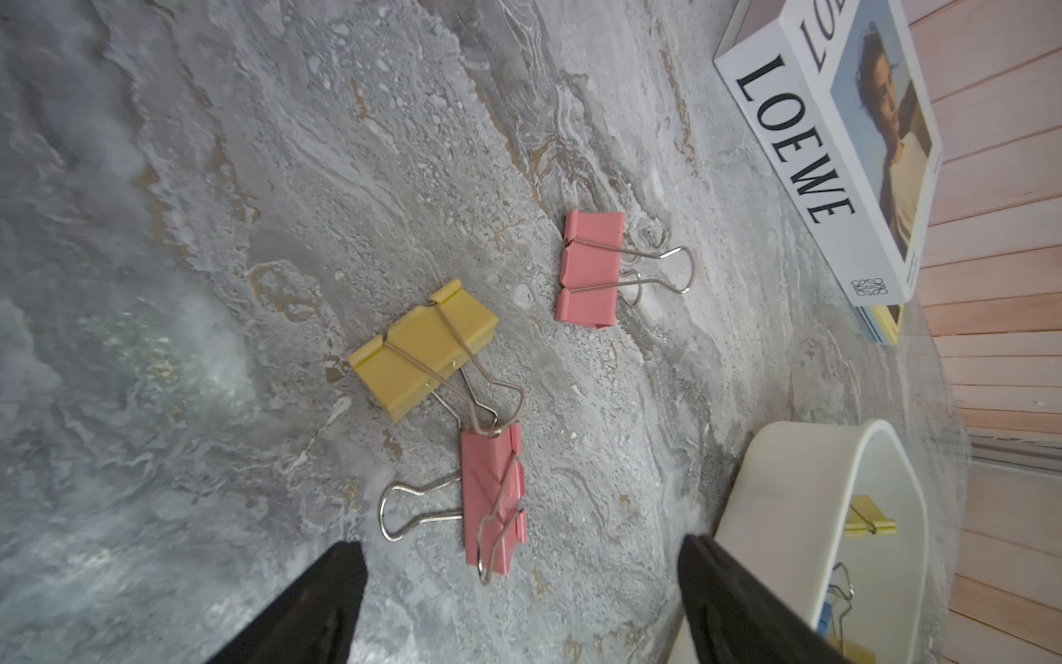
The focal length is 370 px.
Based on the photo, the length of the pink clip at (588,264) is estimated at 50 mm.
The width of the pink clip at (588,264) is 27 mm.
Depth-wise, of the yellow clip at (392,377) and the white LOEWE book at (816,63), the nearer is the yellow clip.
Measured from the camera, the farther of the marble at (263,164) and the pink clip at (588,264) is the pink clip.
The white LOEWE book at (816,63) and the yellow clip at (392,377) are 305 mm apart.
